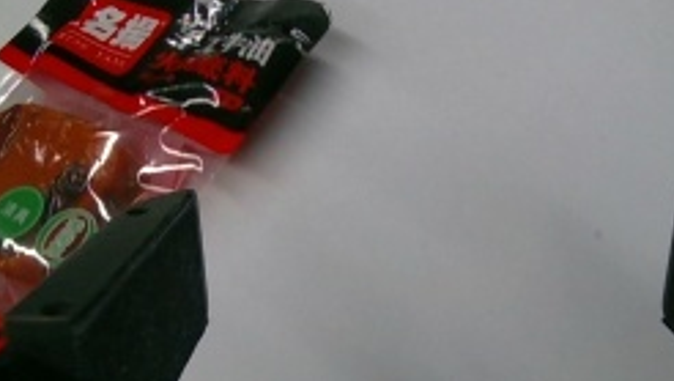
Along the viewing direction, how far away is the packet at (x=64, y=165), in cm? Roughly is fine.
19
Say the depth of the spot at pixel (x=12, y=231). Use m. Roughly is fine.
0.19
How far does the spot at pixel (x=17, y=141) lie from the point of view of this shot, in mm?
201
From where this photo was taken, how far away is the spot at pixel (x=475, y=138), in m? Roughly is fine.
0.20
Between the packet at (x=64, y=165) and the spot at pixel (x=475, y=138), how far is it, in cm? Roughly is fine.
13
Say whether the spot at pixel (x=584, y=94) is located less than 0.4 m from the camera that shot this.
yes
